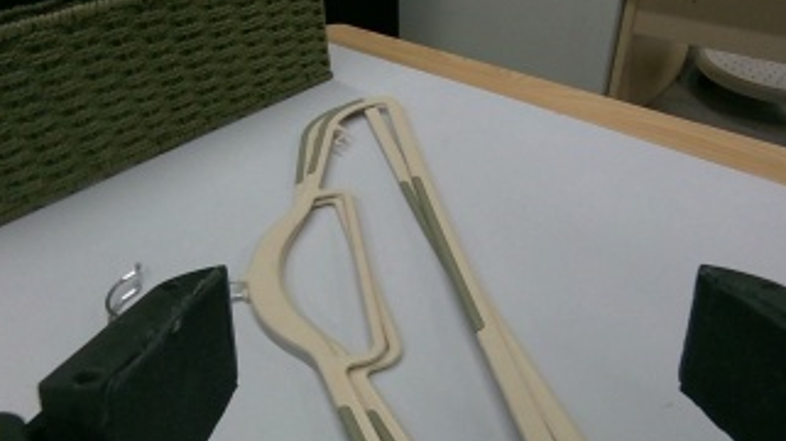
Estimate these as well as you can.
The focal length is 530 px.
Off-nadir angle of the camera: 52 degrees
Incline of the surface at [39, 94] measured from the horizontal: 88 degrees
